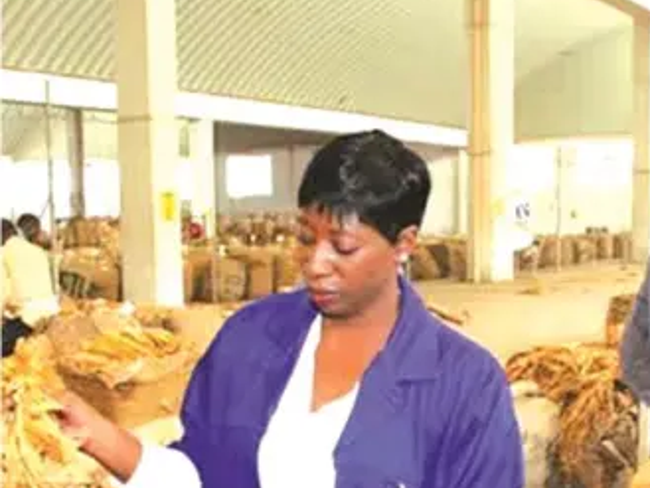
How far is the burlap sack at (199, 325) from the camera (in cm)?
713.3
